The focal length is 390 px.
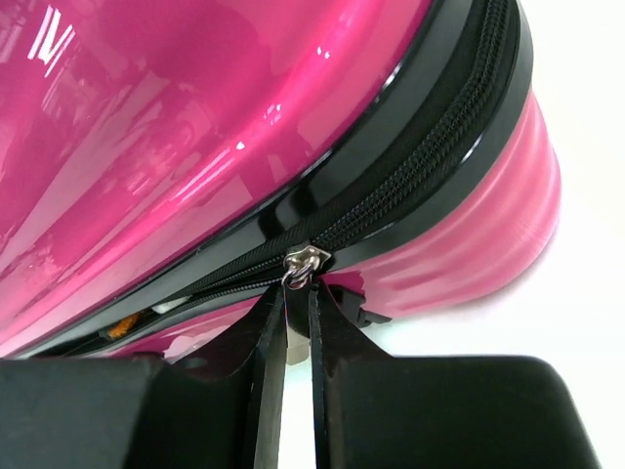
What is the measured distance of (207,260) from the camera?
0.132m

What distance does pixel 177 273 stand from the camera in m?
0.138

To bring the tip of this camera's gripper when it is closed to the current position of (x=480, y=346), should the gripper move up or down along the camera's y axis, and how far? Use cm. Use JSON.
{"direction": "down", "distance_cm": 3.6}

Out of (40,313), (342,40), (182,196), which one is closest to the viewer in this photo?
(342,40)

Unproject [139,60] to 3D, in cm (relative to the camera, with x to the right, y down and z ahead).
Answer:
(-4.2, -4.2, 9.1)

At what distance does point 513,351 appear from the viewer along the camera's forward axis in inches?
7.29

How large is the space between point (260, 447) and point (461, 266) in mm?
129

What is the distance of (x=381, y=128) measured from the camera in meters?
0.105

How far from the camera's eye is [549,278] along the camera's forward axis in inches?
7.31

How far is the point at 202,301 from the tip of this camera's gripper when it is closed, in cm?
4.3

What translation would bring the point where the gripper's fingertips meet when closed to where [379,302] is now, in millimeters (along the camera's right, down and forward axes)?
(38, 14, 47)

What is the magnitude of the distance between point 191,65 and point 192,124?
0.014 meters

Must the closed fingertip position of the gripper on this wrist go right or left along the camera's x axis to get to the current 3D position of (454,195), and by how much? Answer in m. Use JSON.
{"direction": "right", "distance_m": 0.050}

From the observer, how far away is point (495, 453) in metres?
0.029

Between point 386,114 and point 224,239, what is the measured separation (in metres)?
0.062

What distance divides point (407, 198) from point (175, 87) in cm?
7.3

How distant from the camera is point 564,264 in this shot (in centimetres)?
18.4

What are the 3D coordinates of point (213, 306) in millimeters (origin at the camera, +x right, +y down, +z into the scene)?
(-43, 29, 164)

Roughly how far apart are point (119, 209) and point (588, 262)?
0.647 ft

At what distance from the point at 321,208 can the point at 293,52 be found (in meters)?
0.046

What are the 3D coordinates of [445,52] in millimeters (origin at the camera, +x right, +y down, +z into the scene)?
(35, -49, 102)

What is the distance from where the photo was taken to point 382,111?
0.331 feet

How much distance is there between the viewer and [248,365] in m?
0.071

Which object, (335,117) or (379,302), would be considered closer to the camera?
(335,117)

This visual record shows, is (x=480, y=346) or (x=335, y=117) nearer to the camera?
(x=335, y=117)

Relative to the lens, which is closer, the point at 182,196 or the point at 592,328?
the point at 182,196

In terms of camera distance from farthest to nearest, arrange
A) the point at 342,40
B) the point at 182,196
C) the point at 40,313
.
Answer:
the point at 40,313
the point at 182,196
the point at 342,40
